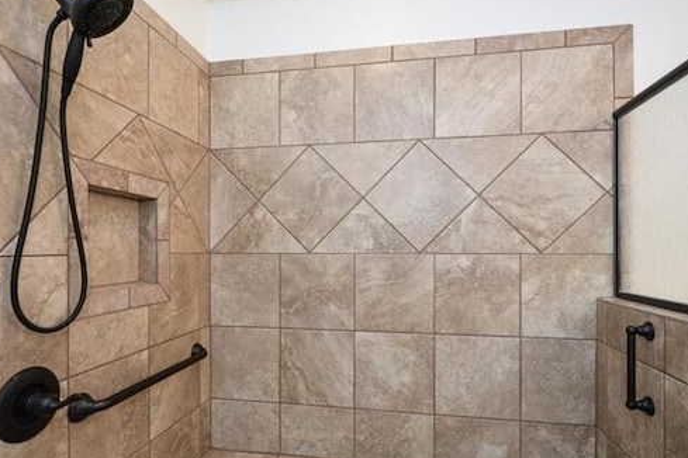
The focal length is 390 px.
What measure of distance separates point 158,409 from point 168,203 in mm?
739

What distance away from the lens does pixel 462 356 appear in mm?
1502

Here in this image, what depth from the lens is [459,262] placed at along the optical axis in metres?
1.53

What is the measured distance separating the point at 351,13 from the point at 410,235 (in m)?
0.95

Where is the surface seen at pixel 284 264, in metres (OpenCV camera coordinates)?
(-0.25, 0.16, 1.64)

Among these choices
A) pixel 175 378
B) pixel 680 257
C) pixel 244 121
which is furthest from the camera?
pixel 244 121

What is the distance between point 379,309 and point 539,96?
102cm

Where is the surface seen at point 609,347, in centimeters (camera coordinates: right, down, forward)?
(92, 41, 133)

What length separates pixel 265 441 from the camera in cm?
161

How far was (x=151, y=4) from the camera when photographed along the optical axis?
141 centimetres

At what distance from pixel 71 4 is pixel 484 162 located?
1341mm

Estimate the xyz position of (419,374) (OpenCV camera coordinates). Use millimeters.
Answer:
(303, 585, 1524)

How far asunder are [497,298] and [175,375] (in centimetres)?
126

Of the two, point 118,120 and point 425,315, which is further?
point 425,315

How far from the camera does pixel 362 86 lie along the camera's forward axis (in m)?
1.64

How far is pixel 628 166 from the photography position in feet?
4.60

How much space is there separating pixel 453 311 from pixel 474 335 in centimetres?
12

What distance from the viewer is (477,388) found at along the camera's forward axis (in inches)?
58.4

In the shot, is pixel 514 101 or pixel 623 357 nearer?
pixel 623 357

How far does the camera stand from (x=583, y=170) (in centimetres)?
148

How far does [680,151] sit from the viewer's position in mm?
1128

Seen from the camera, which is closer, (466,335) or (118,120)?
(118,120)

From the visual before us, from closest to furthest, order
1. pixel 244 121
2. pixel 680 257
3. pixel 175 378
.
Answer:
pixel 680 257 < pixel 175 378 < pixel 244 121
